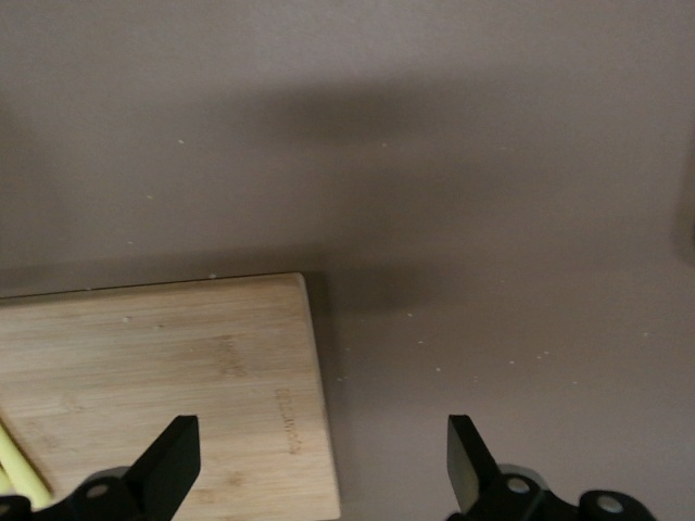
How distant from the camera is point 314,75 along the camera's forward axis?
226 mm

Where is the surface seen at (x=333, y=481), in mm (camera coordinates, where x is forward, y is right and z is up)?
(346, -14, -179)

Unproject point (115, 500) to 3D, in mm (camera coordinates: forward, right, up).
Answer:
(99, -56, -56)

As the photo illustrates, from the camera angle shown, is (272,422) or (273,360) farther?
(272,422)

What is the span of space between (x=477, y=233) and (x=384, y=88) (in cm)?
10.6

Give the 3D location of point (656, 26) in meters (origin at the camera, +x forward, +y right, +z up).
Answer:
(0.221, 0.161, 0.126)

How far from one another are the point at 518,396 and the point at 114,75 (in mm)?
345

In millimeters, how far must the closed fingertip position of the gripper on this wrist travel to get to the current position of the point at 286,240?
132

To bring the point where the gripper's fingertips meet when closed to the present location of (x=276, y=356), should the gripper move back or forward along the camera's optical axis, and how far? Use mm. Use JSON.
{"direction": "forward", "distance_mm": 123}

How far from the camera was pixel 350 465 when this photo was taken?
35.5 centimetres

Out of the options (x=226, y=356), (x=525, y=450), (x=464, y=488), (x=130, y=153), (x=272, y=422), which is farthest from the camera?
(x=525, y=450)

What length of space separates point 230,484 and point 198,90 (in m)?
0.299

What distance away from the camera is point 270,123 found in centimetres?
23.6

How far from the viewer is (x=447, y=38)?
0.722 feet

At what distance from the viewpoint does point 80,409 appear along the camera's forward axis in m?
0.303

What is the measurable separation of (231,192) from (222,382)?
0.135 m

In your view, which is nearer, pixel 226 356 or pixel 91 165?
pixel 91 165

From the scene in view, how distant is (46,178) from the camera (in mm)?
246

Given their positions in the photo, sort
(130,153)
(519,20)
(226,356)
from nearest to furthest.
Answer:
(519,20), (130,153), (226,356)

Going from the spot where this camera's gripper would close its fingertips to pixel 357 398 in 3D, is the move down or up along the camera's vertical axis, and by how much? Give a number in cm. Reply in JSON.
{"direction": "down", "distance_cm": 4.1}

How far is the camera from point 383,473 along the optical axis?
361 millimetres

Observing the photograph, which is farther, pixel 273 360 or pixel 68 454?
pixel 68 454

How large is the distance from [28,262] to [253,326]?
0.149m

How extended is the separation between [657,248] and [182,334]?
1.049 ft

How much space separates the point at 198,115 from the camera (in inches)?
9.18

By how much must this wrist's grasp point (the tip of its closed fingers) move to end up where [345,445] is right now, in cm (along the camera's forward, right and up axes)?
(18.1, 0.6, -8.6)

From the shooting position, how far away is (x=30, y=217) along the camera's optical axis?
0.837 feet
